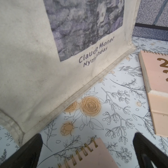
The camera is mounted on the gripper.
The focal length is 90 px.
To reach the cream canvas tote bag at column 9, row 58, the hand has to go left.
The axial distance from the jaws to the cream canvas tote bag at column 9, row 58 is 22 mm.
